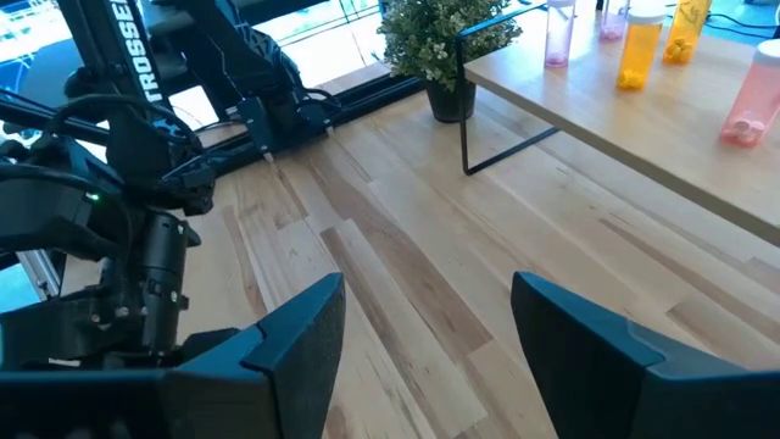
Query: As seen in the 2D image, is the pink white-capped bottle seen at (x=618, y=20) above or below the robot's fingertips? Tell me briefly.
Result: The pink white-capped bottle seen at (x=618, y=20) appears above the robot's fingertips in the 2D image.
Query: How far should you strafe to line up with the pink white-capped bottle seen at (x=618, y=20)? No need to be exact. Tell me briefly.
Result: Maybe 21 centimetres right.
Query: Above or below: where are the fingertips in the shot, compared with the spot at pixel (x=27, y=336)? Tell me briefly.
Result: The fingertips appear above the spot at pixel (x=27, y=336) in the shot.
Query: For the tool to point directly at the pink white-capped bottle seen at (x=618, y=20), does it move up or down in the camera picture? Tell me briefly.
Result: Up, as the camera sees it.
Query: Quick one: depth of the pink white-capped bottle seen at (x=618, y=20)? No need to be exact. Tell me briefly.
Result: Looks like 40 centimetres.
